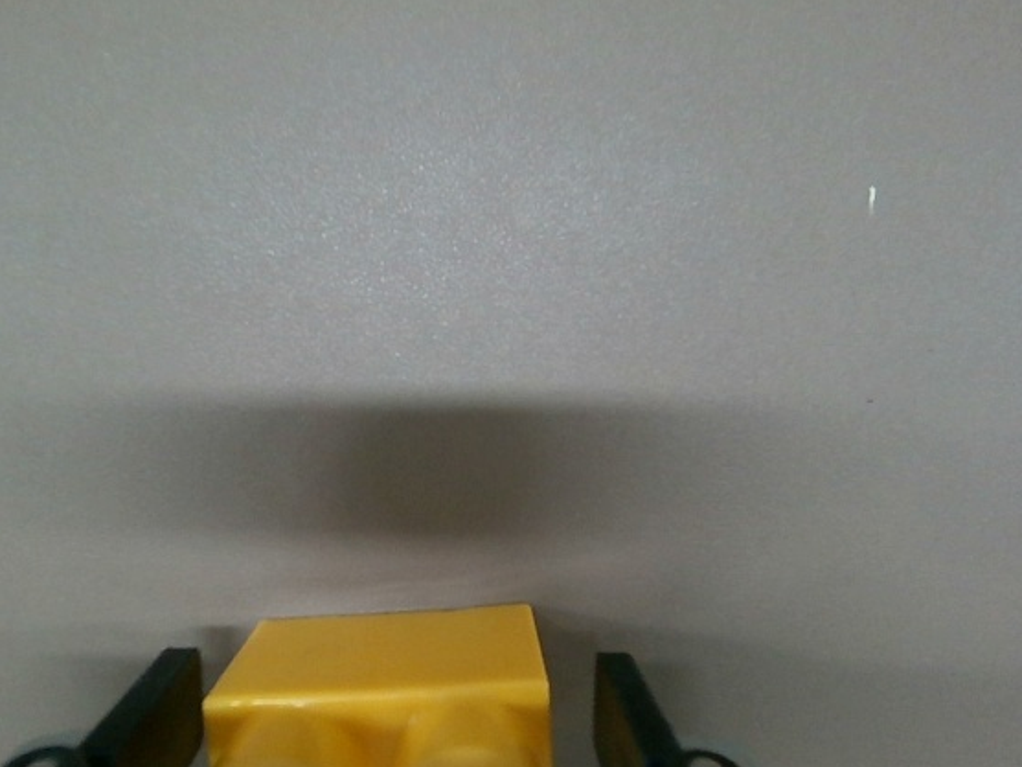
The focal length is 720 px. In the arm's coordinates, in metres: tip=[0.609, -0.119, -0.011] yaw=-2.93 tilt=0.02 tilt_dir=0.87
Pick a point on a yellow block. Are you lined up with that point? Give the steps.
Yellow block: at (359, 723)
Spot straight below the gripper: (400, 671)
Gap right in the picture: about -0.005 m
Gap up in the picture: about 0.006 m, ignoring height (the point only appears below the landing spot because of the viewpoint)
Picture right, in the arm's axes = (cos(yaw), sin(yaw)) = (cos(-2.93), sin(-2.93)) = (-0.978, -0.210)
Picture up, in the arm's axes = (-sin(yaw), cos(yaw)) = (0.210, -0.978)
Move = gap right * picture right + gap up * picture up = -0.005 * (-0.978, -0.210) + 0.006 * (0.210, -0.978) = (0.006, -0.005) m
New position = tip + move = (0.609, -0.119) + (0.006, -0.005) = (0.615, -0.124) m
Distance to move = sqrt(0.006^2 + (-0.005)^2) = 0.008 m
Lined up (within 0.02 m)? 0.008 < 0.02, so yes
